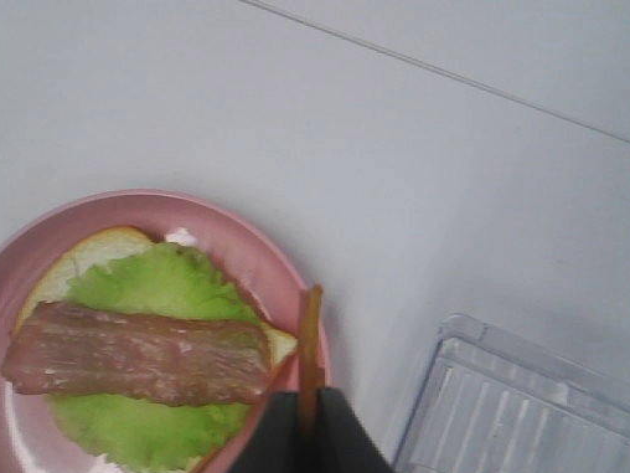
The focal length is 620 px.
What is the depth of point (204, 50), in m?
0.386
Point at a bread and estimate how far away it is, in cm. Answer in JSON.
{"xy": [122, 241], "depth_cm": 33.9}
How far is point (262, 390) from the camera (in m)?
0.313
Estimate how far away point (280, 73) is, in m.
0.382
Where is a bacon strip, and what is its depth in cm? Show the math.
Location: (72, 348)
Edge pixels: (10, 345), (269, 364)
Span in the image = √((269 - 10)² + (364 - 345)²) = 260 px
Physical span ≈ 13.1 cm
Distance from the camera = focal length × physical span / span in the image = 620 × 13.1 / 260 = 31.2 cm
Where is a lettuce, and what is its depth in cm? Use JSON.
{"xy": [171, 279], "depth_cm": 33.0}
